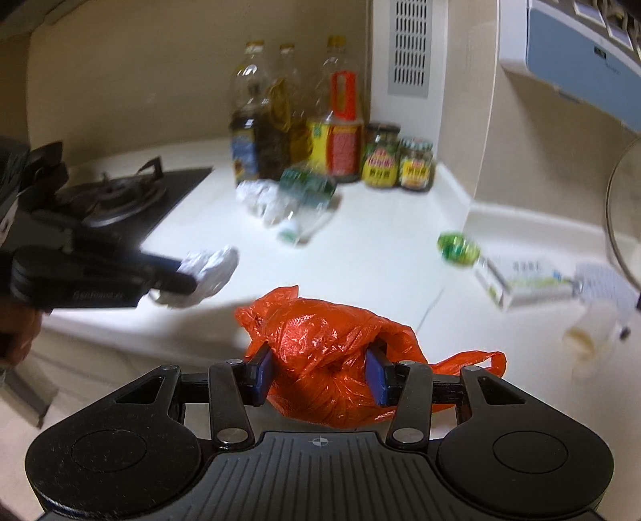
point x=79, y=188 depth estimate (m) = 0.648
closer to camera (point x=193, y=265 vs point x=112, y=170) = point x=193, y=265
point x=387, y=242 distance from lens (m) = 0.399
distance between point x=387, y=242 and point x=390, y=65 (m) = 0.358
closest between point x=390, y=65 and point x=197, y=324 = point x=197, y=324
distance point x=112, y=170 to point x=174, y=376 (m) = 0.894
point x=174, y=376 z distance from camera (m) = 0.078
